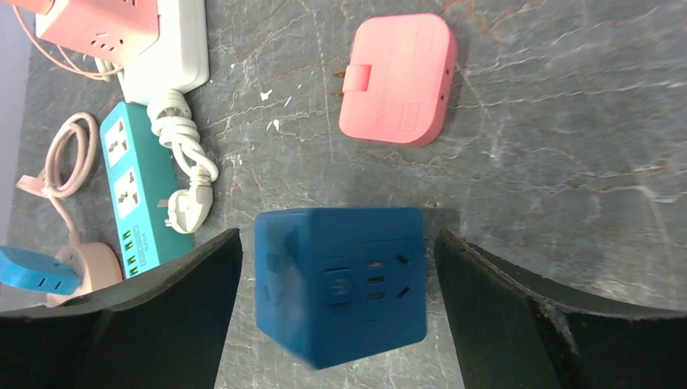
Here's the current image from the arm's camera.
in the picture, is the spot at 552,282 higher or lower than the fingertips lower
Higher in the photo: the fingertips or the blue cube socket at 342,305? the fingertips
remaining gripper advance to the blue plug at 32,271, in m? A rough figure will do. 0.05 m
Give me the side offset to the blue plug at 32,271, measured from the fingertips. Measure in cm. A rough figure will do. left by 25 cm
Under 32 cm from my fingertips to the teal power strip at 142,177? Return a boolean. true
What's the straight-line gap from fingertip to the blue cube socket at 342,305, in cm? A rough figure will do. 3 cm
